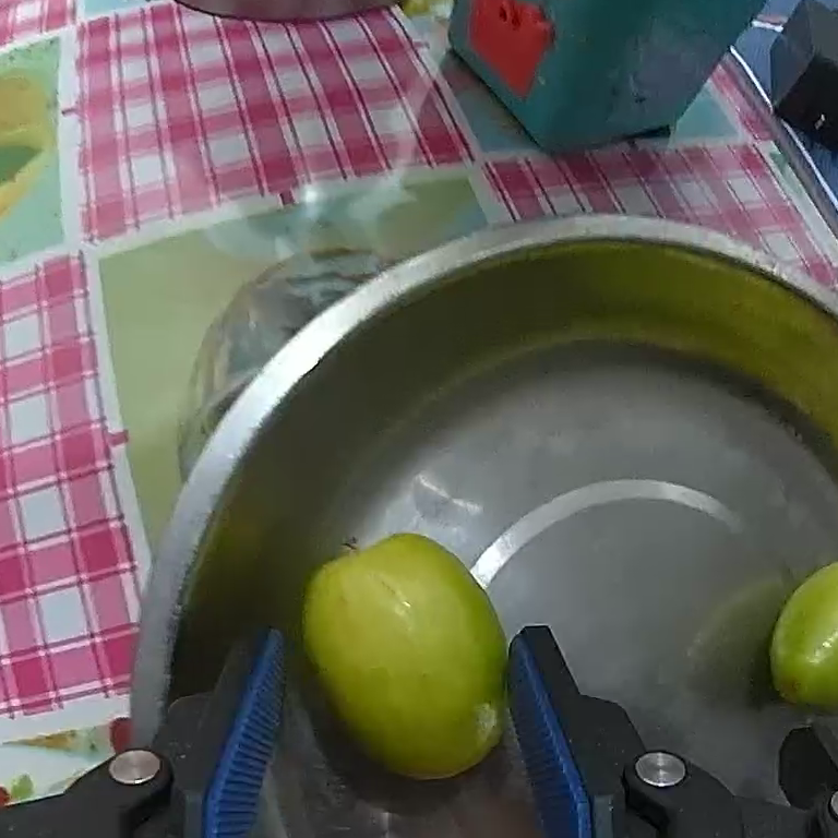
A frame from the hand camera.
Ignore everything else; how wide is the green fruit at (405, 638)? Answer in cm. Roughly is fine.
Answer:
4 cm
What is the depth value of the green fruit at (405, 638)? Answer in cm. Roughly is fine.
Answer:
12 cm
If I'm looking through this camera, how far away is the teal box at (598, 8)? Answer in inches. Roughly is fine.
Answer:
5 in
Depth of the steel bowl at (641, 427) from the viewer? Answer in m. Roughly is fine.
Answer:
0.17 m
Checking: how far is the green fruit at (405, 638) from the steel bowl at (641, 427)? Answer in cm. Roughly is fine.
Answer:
9 cm
